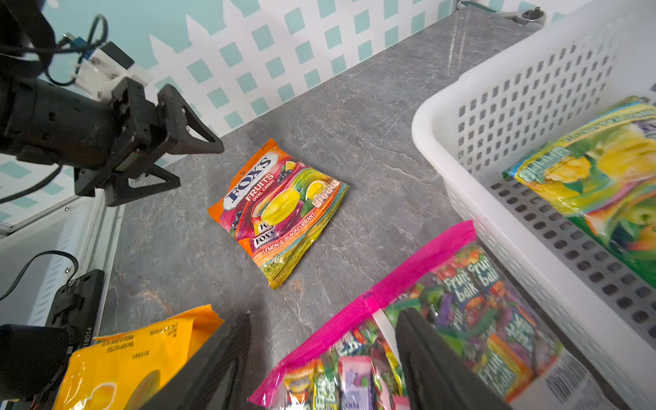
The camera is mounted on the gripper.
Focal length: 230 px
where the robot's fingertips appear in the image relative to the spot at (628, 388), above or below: above
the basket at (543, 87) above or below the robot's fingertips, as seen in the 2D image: above
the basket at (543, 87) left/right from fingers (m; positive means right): 0.201
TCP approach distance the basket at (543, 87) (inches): 6.7
